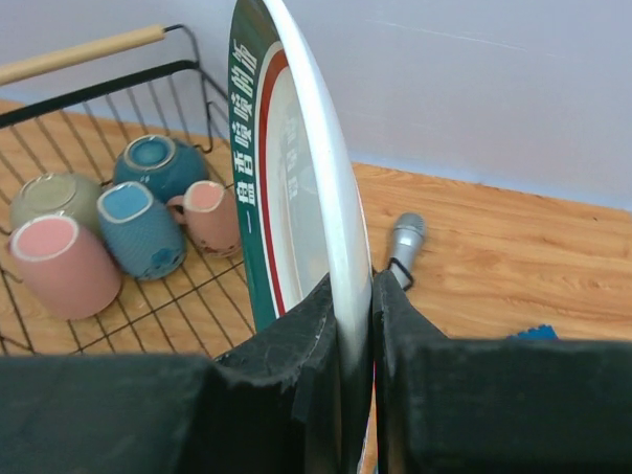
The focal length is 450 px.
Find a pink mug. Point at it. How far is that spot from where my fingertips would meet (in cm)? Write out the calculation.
Where the fingertips would meet: pixel (362, 275), depth ≈ 14.9 cm
Pink mug: pixel (72, 277), depth ≈ 45.1 cm
Ahead = object depth - fingertip depth = 45.1 - 14.9 = 30.2 cm
Right of the fingertips ≈ -30.6 cm
Down from the fingertips ≈ 4.0 cm
Total distance = √(ahead² + right² + down²) = √(30.2² + (-30.6)² + 4.0²) = 43.2 cm
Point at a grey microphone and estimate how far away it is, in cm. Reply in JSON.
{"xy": [408, 233], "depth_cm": 60.2}
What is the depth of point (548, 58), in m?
0.554
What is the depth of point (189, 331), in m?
0.529
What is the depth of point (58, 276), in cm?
44.1
